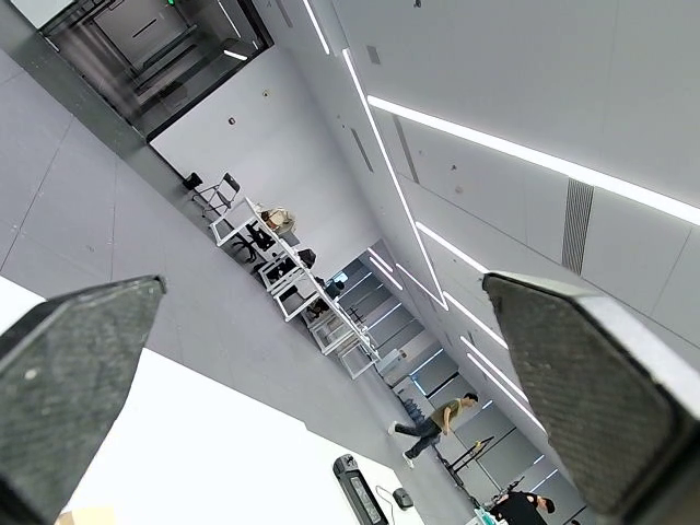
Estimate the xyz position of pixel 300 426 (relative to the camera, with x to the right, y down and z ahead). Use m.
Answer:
(-0.101, 0.358, 0.771)

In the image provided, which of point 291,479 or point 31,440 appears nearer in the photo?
point 31,440

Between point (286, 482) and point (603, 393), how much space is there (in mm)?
623

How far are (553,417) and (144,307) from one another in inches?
3.87

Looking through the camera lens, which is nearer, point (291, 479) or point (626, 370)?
point (626, 370)

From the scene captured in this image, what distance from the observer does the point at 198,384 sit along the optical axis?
529 mm

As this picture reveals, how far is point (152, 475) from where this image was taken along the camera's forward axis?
347mm

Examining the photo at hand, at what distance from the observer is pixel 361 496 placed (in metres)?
0.74

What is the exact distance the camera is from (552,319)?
0.219 ft

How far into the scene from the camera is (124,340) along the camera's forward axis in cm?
7.7

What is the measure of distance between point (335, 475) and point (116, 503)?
564mm

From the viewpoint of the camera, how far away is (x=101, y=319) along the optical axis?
0.07m

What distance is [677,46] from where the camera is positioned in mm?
1485

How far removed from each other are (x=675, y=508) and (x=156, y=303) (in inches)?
4.32

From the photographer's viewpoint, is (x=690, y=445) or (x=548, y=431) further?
(x=548, y=431)

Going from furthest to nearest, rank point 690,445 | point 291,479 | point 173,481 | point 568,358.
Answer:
1. point 291,479
2. point 173,481
3. point 568,358
4. point 690,445

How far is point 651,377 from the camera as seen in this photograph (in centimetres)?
4.7

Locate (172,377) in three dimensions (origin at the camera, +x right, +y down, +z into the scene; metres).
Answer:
(-0.248, 0.153, 0.482)

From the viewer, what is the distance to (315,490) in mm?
631

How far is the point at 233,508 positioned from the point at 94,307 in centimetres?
46.3

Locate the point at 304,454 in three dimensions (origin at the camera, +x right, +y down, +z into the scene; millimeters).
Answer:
(-81, 379, 690)

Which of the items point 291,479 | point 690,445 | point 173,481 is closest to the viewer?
point 690,445

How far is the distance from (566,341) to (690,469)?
0.03m
